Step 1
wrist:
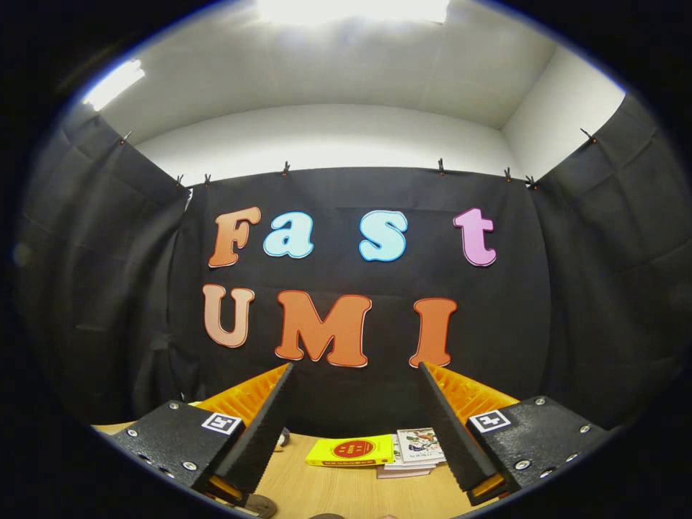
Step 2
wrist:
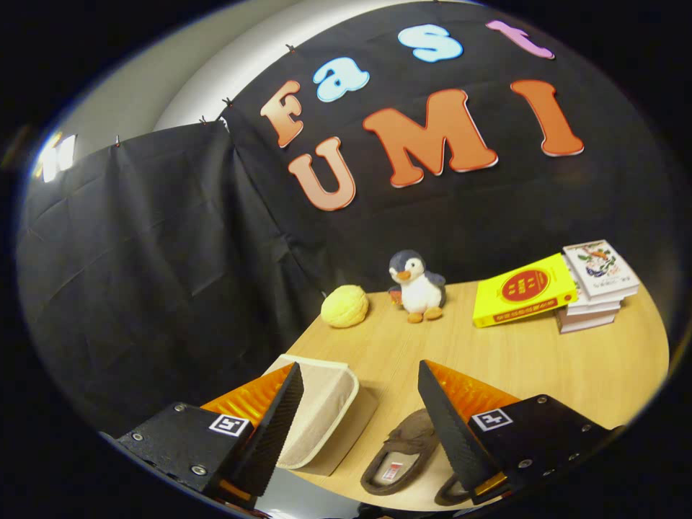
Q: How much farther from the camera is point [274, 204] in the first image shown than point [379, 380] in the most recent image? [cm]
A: 59.1
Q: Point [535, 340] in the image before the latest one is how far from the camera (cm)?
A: 72.1
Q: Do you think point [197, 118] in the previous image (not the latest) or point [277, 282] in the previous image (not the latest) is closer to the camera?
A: point [277, 282] in the previous image (not the latest)
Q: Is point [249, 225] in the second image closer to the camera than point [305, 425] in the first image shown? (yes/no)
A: No.
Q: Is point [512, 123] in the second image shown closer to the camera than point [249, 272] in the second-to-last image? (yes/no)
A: Yes.
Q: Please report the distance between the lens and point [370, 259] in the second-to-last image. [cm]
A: 92.3
